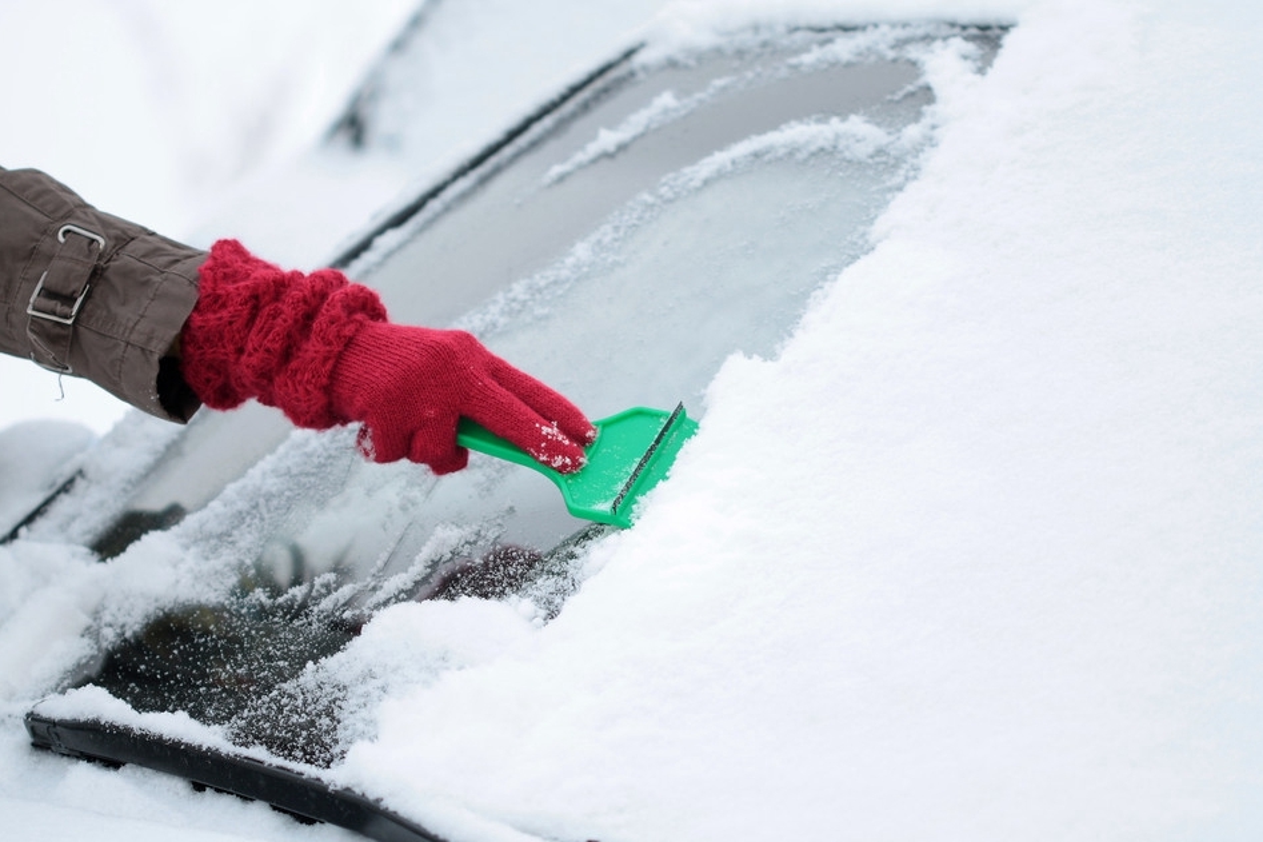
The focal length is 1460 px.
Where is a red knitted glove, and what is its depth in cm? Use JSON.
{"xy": [362, 368], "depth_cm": 90.8}
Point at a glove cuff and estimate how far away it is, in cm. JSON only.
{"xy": [272, 334], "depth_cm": 90.5}
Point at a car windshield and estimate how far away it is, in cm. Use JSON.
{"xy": [554, 294], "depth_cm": 105.0}
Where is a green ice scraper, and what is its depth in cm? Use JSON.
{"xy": [608, 459], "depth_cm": 88.7}
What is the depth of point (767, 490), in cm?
81.1
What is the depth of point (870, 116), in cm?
107.5
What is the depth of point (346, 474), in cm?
96.9
